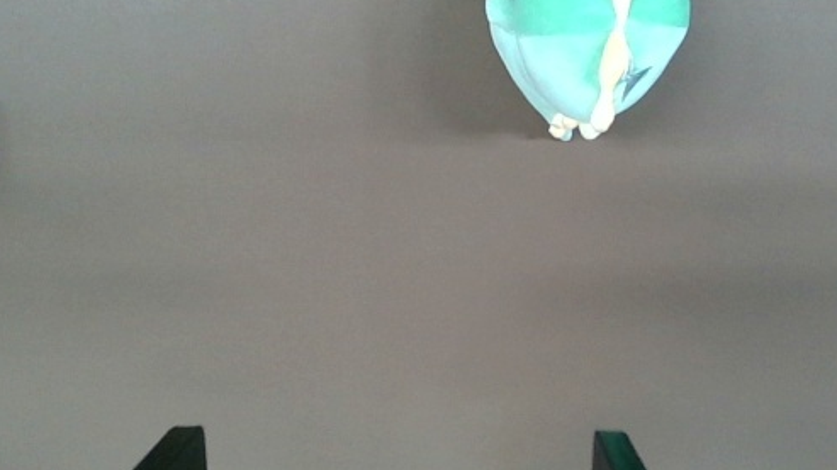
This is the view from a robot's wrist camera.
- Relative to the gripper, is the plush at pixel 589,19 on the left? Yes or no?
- no
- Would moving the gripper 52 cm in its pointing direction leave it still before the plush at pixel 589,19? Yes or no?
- no
